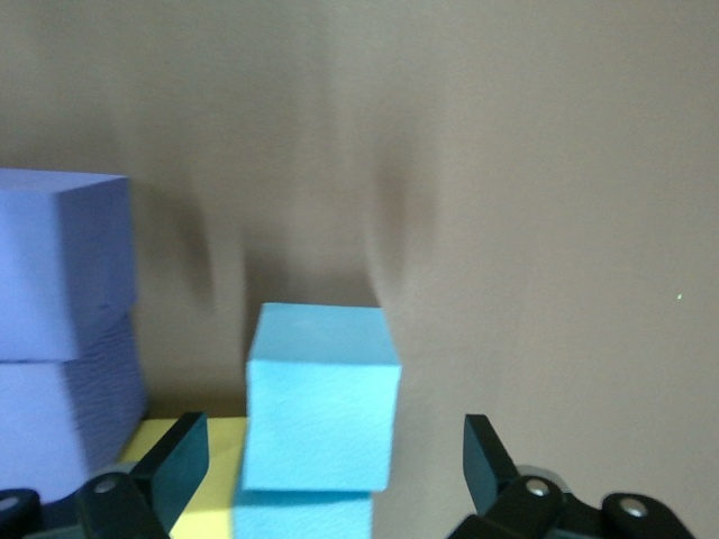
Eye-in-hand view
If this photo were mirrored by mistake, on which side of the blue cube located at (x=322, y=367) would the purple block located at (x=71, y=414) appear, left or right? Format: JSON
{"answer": "right"}
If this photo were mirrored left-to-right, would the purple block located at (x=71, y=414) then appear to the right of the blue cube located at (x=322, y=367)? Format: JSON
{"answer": "yes"}
